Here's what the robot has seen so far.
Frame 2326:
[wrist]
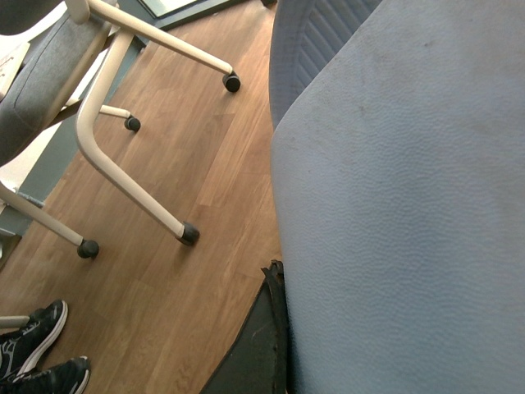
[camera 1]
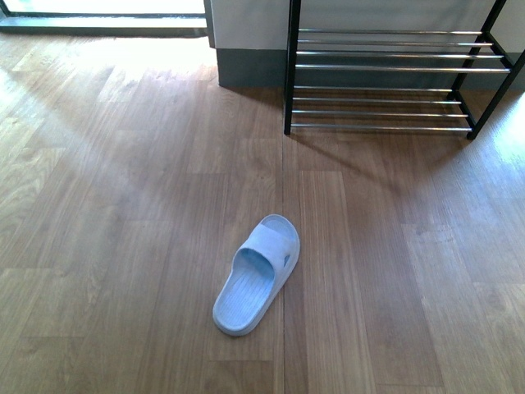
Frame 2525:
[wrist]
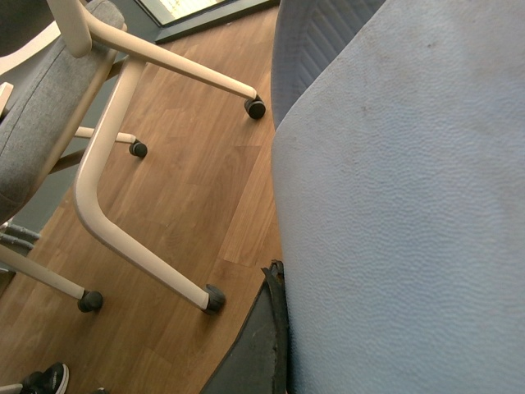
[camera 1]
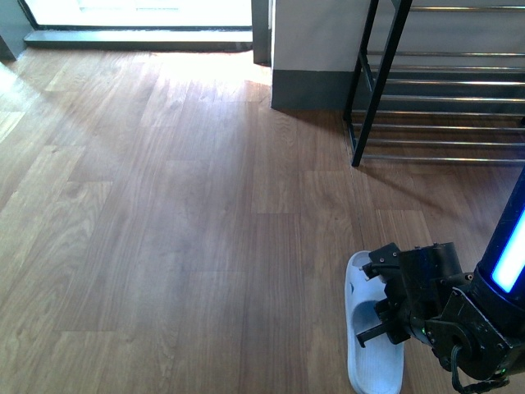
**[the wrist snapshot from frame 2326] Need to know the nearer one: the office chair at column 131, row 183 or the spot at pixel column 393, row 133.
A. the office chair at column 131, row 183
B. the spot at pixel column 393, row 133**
B

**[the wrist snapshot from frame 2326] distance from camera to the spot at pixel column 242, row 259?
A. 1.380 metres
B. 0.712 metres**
B

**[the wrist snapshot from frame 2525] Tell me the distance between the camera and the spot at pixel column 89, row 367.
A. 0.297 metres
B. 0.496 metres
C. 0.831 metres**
C

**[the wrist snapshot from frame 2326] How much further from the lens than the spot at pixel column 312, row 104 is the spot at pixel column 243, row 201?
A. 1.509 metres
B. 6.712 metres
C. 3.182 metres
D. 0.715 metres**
D

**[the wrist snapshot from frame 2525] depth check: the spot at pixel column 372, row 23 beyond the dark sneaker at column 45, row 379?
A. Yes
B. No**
B

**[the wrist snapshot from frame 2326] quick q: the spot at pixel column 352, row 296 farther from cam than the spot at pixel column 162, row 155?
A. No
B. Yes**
A

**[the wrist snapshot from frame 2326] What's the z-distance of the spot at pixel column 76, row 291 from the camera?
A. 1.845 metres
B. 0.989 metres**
B

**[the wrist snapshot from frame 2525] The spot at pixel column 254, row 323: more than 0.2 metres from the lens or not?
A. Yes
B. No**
B

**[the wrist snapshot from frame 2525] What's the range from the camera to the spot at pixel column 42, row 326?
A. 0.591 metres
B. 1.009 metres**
B

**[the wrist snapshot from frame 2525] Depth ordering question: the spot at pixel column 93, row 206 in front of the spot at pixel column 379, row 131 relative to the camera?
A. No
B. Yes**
A

